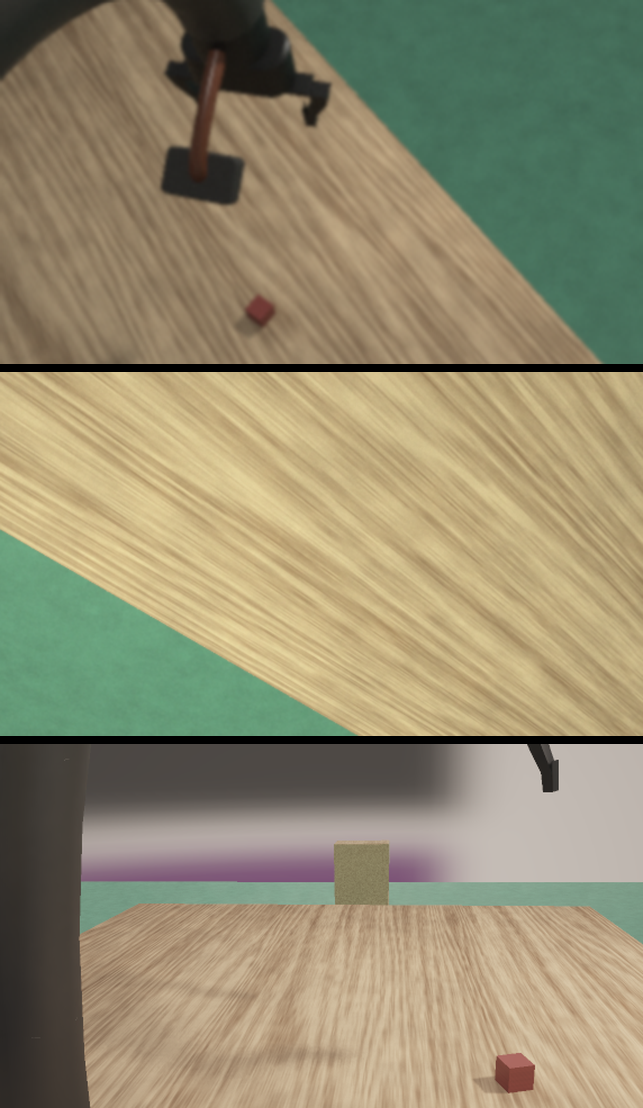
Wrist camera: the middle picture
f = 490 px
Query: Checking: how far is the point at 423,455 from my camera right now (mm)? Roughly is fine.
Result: 327mm
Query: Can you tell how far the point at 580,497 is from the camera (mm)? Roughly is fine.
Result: 338mm
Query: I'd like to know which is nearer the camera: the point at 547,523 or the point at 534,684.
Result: the point at 547,523
